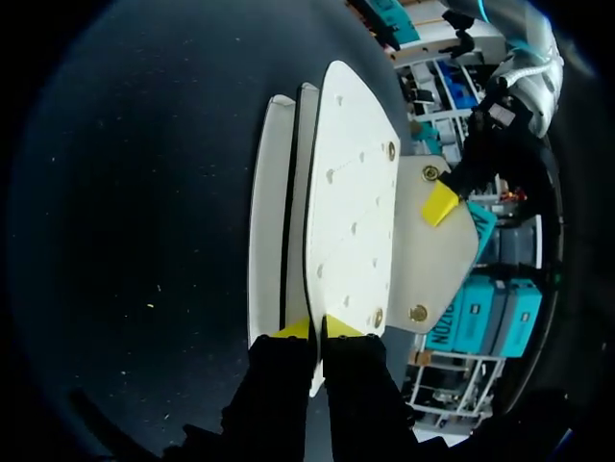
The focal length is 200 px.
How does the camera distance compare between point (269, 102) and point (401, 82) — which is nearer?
point (269, 102)

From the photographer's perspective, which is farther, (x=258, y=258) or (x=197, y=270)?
(x=258, y=258)

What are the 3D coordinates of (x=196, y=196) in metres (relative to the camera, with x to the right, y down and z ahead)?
(-0.065, -0.023, 0.093)

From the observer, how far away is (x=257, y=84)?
11.4 centimetres

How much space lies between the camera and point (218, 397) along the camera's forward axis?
9.2 centimetres

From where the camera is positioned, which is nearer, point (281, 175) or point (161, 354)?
point (161, 354)

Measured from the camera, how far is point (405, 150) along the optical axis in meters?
0.410

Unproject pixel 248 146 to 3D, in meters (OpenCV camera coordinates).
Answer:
(-0.045, -0.059, 0.116)

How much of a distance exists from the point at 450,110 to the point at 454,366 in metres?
3.573

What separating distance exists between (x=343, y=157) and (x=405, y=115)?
1.654 ft

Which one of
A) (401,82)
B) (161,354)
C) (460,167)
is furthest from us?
(401,82)

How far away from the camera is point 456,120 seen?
6.133 feet

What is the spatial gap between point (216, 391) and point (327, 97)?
0.620 ft

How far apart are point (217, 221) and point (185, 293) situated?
4.3 centimetres

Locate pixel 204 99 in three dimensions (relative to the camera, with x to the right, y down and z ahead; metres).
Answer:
(-0.070, -0.084, 0.087)

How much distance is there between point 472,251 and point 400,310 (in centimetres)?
9.2

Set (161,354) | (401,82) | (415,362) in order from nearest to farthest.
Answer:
(161,354)
(415,362)
(401,82)

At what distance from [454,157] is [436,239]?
263.7 cm

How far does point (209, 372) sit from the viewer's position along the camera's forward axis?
0.091 metres

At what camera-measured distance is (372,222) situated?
0.146 m

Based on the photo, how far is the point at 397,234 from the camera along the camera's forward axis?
19.7 cm

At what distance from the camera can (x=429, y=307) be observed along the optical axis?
166 mm

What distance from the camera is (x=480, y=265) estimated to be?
0.888 meters
